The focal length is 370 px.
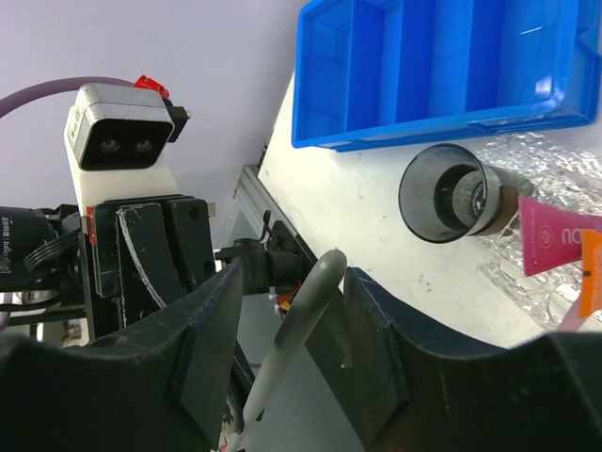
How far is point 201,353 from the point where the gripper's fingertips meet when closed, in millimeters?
67

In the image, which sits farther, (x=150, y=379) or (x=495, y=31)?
(x=495, y=31)

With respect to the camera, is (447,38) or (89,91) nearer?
(89,91)

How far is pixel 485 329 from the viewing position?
0.38 meters

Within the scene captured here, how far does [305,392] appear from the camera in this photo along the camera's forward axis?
2.109 ft

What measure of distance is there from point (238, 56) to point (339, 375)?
22.89 inches

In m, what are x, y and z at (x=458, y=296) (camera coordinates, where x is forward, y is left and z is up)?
(0.411, -0.178, -0.080)

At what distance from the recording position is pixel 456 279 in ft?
1.35

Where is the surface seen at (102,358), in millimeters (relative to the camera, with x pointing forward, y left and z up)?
(43, 23, -16)

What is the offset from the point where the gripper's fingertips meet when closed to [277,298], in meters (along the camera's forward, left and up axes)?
(0.571, 0.040, -0.124)

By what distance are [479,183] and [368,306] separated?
321 millimetres

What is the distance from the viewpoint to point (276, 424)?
0.72m

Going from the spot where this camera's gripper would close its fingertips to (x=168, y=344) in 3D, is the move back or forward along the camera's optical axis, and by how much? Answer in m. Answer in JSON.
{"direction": "back", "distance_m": 0.081}

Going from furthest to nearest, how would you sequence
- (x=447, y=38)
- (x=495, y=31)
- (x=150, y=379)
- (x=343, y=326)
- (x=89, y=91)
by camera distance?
(x=343, y=326), (x=447, y=38), (x=495, y=31), (x=89, y=91), (x=150, y=379)

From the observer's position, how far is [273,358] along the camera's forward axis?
0.14m

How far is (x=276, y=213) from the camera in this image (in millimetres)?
714

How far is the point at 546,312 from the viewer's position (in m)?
0.33

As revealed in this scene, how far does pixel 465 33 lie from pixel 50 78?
58.9 centimetres

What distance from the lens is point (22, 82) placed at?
553mm

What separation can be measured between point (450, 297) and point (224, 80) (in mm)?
548

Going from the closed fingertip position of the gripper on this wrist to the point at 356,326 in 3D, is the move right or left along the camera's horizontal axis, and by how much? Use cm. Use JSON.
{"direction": "right", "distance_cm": 2.1}

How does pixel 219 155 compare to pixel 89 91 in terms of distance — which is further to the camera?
pixel 219 155

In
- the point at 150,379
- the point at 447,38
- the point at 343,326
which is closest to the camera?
the point at 150,379

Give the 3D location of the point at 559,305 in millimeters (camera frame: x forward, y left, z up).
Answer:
(326, -232, -72)

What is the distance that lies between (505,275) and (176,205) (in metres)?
0.32

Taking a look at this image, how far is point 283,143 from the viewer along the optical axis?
71.2cm

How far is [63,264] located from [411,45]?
1.324 ft
